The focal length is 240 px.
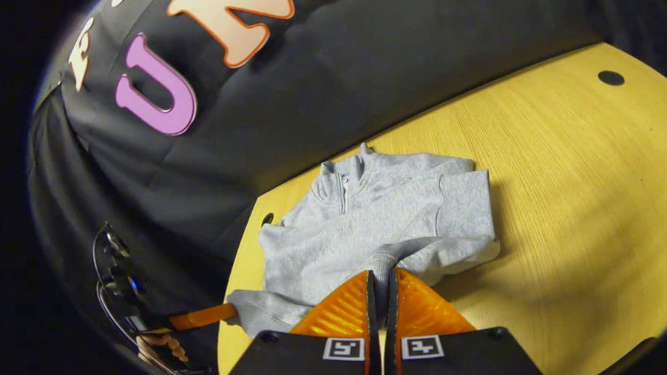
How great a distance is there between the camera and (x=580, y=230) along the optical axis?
0.454 feet

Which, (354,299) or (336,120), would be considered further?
(336,120)

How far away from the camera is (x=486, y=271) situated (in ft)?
0.66

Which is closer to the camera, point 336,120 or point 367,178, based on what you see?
point 367,178

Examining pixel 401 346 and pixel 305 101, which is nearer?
pixel 401 346

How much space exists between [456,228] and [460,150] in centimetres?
17.7

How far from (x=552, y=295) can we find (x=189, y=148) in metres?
0.79

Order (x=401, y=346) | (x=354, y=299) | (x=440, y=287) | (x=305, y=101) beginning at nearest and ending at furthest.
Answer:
(x=401, y=346) < (x=354, y=299) < (x=440, y=287) < (x=305, y=101)

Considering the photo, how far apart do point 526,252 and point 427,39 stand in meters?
0.41

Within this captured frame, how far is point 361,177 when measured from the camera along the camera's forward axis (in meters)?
0.42

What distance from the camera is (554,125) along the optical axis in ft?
0.71

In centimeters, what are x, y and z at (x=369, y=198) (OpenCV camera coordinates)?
(5.6, 2.0, 36.8)

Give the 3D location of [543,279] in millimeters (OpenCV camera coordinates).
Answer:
(197, 112, 147)

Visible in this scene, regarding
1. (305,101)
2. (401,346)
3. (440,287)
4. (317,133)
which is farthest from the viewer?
(317,133)

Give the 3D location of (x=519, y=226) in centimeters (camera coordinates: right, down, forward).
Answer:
(20.1, 5.5, 20.0)

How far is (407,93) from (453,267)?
0.38 m

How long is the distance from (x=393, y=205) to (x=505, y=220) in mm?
146

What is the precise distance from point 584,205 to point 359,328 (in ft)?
0.88

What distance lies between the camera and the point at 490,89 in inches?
13.76

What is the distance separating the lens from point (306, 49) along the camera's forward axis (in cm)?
37.8

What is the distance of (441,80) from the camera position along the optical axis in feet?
1.22

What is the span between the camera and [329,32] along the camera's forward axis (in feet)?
1.13

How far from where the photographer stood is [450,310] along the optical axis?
8.6 cm
